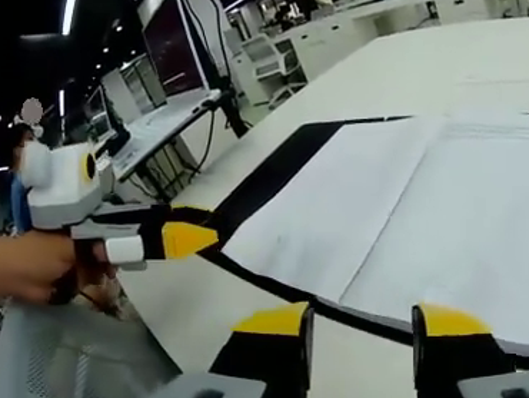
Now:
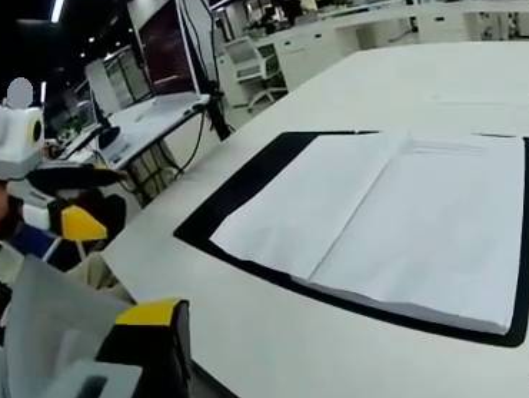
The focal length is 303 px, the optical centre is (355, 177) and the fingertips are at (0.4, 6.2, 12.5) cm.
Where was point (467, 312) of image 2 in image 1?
out of view
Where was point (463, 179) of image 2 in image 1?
[519, 166]
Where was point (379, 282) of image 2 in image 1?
[431, 302]
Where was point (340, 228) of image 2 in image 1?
[376, 233]
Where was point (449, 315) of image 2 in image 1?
[524, 345]
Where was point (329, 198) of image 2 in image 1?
[360, 196]
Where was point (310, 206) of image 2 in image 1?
[338, 208]
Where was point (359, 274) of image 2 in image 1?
[404, 291]
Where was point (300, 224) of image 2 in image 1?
[327, 230]
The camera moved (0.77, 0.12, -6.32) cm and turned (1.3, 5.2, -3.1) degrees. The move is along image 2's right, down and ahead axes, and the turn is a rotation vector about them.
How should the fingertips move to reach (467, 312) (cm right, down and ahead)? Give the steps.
Match in image 1: out of view, so can't triangulate
Depth by eye ≈ 20.6 cm
Right of the camera ≈ 8.6 cm
Down from the camera ≈ 10.4 cm
Offset = (right, down, depth) − fingertips = (8.6, 10.4, 20.6) − (0.4, 6.2, 12.5) = (8.2, 4.2, 8.1) cm
Would closing now pinch that exact spot? no
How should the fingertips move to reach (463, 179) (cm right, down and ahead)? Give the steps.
Match in image 1: (519, 166)
Lens distortion: too large to triangulate
Depth by eye ≈ 34.0 cm
Right of the camera ≈ 12.7 cm
Down from the camera ≈ 0.2 cm
Offset = (right, down, depth) − fingertips = (12.7, 0.2, 34.0) − (0.4, 6.2, 12.5) = (12.3, -6.0, 21.5) cm
Would closing now pinch that exact spot? no
